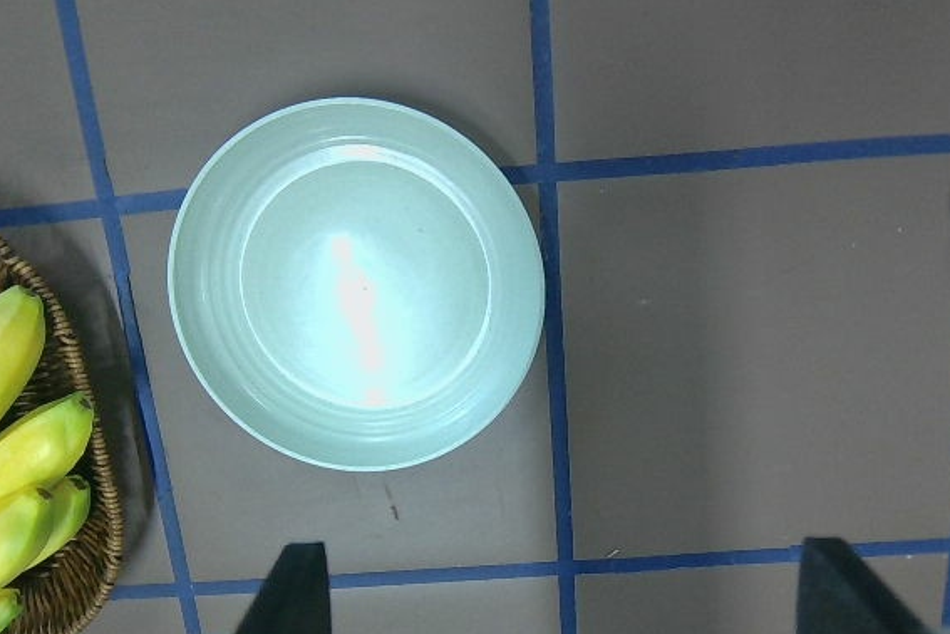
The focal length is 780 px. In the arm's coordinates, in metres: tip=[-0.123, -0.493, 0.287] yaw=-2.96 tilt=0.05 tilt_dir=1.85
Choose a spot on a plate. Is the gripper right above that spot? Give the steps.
Plate: at (356, 279)
Where the gripper would land: (536, 315)
Offset right in the picture ≈ -0.096 m
Offset up in the picture ≈ 0.020 m
Picture right, in the arm's axes = (cos(yaw), sin(yaw)) = (cos(-2.96), sin(-2.96)) = (-0.984, -0.181)
Picture up, in the arm's axes = (-sin(yaw), cos(yaw)) = (0.181, -0.984)
Move = offset right · picture right + offset up · picture up = -0.096 · (-0.984, -0.181) + 0.020 · (0.181, -0.984) = (0.098, -0.002) m
Target = tip + move = (-0.123, -0.493) + (0.098, -0.002) = (-0.025, -0.495) m
Length of the move = √(0.098² + (-0.002)²) = 0.098 m
Lined up (within 0.02 m)? 0.098 ≥ 0.02, so no
